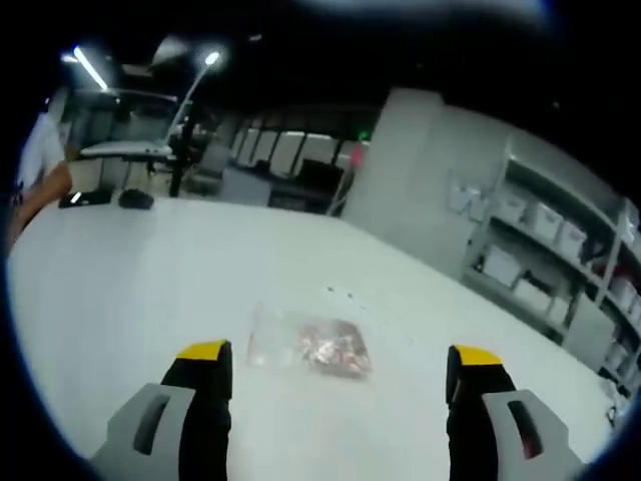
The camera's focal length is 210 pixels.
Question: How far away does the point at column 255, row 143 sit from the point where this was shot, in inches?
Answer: The depth is 174.4 in.

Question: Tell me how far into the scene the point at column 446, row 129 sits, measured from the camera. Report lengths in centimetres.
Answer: Looks like 207.1 cm.

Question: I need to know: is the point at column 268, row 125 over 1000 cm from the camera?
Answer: no

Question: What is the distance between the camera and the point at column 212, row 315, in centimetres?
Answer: 19.0 cm.

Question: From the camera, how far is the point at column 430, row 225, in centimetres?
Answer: That's 227.1 cm.

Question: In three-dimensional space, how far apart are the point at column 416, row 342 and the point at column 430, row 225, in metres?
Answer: 2.270 m

